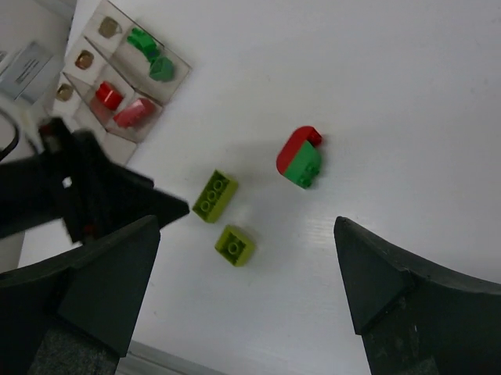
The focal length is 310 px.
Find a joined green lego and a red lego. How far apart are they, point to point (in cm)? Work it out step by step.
Joined green lego: pixel (220, 189), depth ≈ 39.3 cm
Red lego: pixel (108, 95), depth ≈ 55.3 cm
Gap in the image plane ≈ 28.0 cm
Depth gap = 55.3 − 39.3 = 16.0 cm
Distance = √(gap in the image plane² + depth gap²) = √(28.0² + 16.0²) = 32.2 cm
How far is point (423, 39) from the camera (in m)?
0.331
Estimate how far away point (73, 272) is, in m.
0.082
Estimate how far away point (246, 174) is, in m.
0.404
